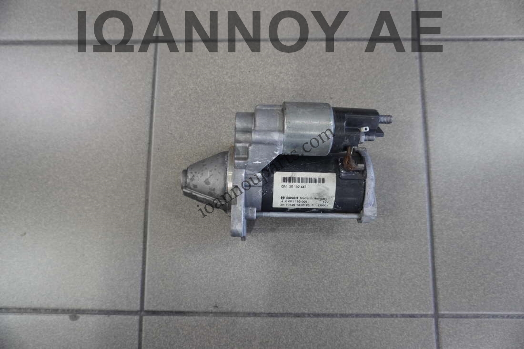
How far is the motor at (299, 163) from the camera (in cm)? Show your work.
Edges: (180, 186), (370, 159)
True span ~ 18.0 cm
Span in the image = sqrt((370 - 180)**2 + (186 - 159)**2) = 192 px
Focal length ~ 350 px
Depth = focal length * true span / span in the image = 350 * 18.0 / 192 = 32.8 cm
